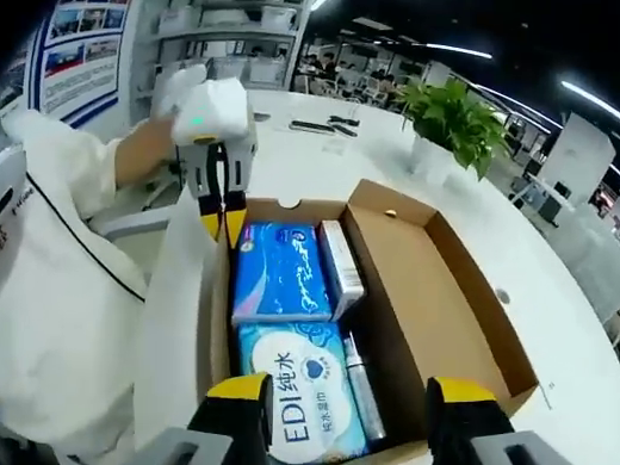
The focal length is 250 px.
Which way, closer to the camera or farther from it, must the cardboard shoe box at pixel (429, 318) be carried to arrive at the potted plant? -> Farther.
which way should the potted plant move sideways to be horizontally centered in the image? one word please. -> Left.
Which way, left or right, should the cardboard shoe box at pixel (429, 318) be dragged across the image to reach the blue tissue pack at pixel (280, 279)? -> Left.
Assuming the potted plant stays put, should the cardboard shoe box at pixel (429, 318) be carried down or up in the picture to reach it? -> Up.
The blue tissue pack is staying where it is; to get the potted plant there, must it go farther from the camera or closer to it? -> Closer.
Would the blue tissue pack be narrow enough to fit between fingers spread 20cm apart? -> Yes.
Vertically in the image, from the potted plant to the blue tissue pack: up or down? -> Down.
